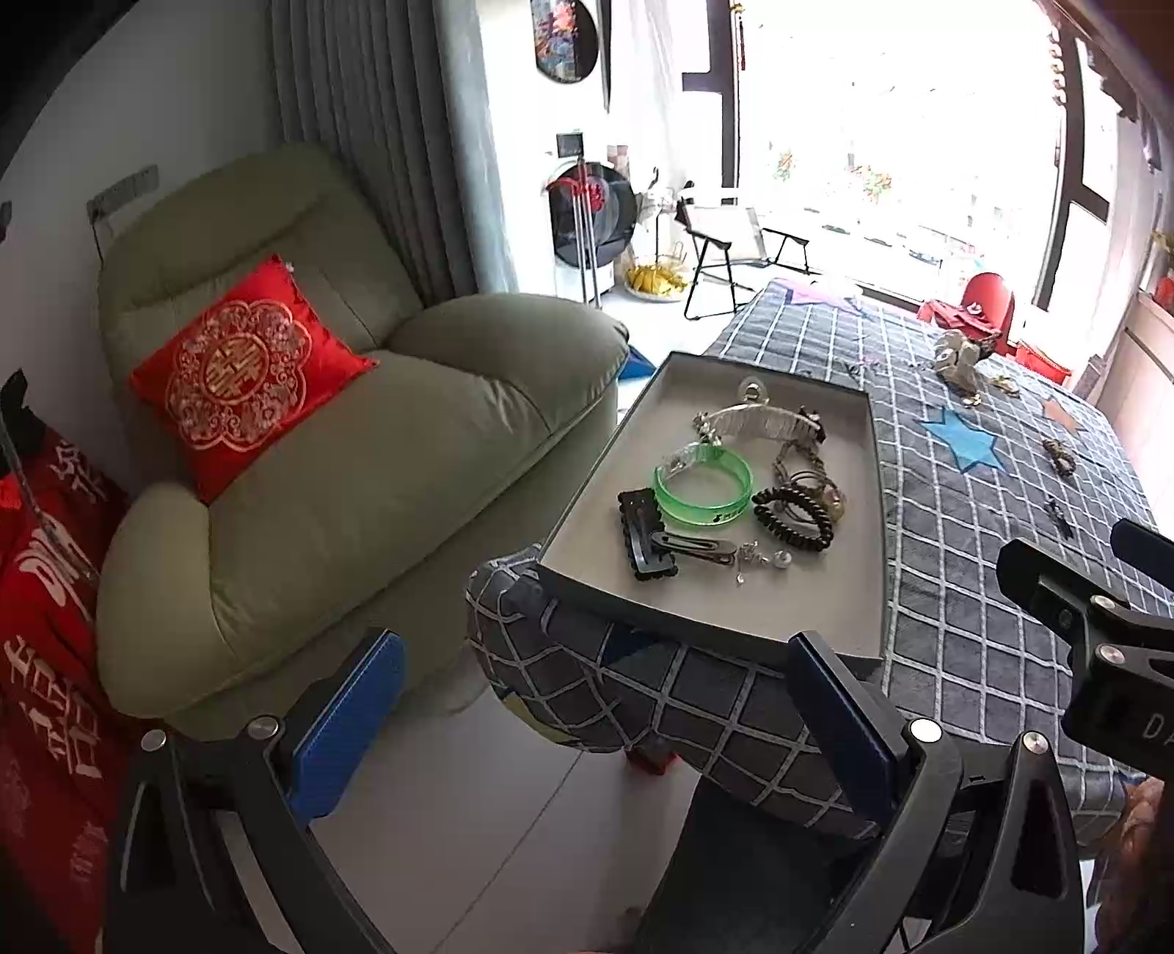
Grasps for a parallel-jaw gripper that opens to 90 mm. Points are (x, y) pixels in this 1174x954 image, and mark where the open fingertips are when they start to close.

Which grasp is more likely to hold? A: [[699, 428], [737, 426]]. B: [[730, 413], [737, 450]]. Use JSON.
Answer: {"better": "B", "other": "finger_hits_object"}

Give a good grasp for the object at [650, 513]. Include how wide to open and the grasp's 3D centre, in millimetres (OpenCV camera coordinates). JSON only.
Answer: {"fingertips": [[717, 473], [764, 485]], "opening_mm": 38, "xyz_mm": [115, -18, 338]}

